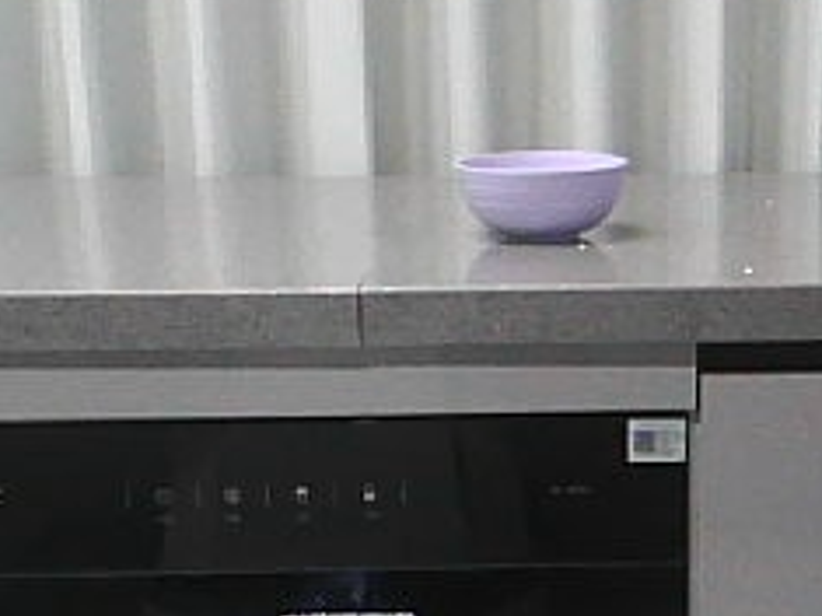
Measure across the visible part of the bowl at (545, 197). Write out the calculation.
Actual span ≈ 11.5 cm
Edges: (466, 197), (620, 197)
Span in the image = 620 - 466 = 154 px
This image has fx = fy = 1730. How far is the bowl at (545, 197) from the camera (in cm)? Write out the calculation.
Depth = focal length · actual span / span in the image = 1730 · 11.5 / 154 = 129.2 cm
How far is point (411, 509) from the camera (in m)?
1.193
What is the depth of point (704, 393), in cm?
116.9
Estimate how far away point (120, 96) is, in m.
1.738
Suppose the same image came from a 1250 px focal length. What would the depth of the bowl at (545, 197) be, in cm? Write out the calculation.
Depth = focal length · actual span / span in the image = 1250 · 11.5 / 154 = 93.3 cm
